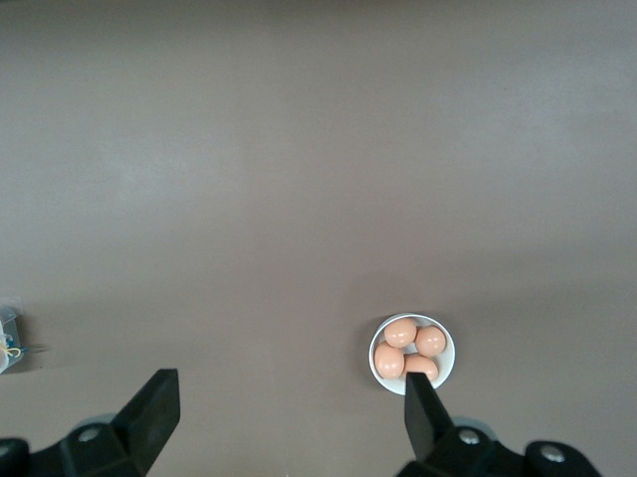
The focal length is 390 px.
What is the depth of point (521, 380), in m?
0.58
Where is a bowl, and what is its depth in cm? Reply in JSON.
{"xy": [445, 360], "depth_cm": 54.0}
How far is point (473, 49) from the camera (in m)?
0.53
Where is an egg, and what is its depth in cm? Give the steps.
Position in the image: (388, 357)
Endpoints: (374, 354), (403, 369)
Span in the image = sqrt((403 - 374)**2 + (369 - 354)**2) = 33 px
Physical span ~ 4.3 cm
Depth = focal length * physical span / span in the image = 390 * 4.3 / 33 = 50.8 cm
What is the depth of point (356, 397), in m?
0.59
